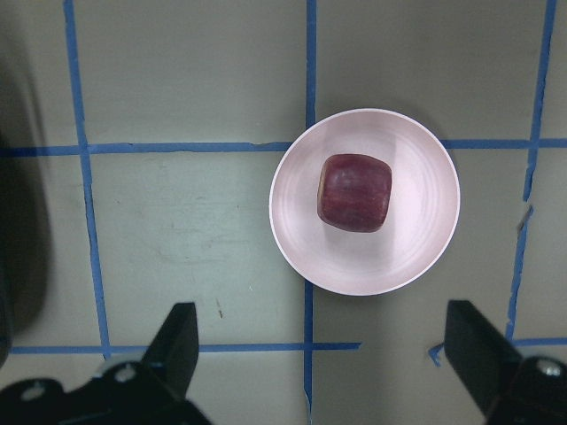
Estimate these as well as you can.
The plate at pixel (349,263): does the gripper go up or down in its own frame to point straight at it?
Down.
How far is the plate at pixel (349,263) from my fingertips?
11.8 inches.
